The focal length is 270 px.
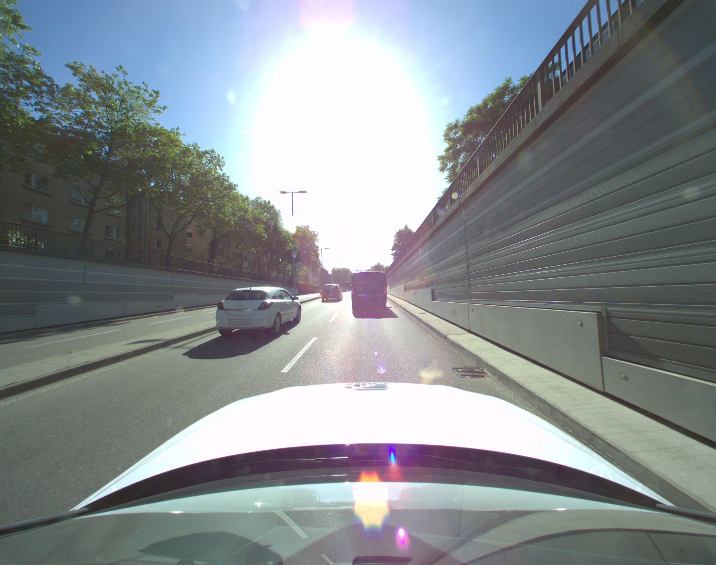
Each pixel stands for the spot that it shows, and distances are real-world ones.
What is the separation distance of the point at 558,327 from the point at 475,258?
3.00 metres

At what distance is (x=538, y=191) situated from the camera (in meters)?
4.14

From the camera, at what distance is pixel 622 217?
283 cm

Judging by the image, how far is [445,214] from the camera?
28.1ft

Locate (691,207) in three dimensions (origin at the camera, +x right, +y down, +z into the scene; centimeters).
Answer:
(272, -60, 222)

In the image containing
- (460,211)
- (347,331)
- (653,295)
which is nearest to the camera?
(653,295)

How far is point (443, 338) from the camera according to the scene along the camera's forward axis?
23.8 feet

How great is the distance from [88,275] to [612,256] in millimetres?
19835

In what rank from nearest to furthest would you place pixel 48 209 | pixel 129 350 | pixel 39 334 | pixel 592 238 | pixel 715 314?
pixel 715 314 < pixel 592 238 < pixel 129 350 < pixel 39 334 < pixel 48 209

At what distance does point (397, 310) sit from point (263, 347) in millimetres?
9273

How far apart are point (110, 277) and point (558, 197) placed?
20.0 meters

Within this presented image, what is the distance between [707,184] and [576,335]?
1.99m

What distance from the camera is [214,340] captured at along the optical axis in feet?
23.8

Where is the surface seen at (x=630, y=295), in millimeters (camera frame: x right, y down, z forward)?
(2751, 152, 2758)

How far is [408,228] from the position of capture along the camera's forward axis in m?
68.1

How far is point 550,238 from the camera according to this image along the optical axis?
391cm

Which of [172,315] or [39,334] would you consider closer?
[39,334]

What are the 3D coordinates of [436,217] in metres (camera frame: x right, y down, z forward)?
(3.02, -2.58, 11.02)

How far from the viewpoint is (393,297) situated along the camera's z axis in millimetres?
24387

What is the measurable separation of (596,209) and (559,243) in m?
0.69

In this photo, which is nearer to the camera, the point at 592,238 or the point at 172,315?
the point at 592,238

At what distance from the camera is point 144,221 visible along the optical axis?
33903mm
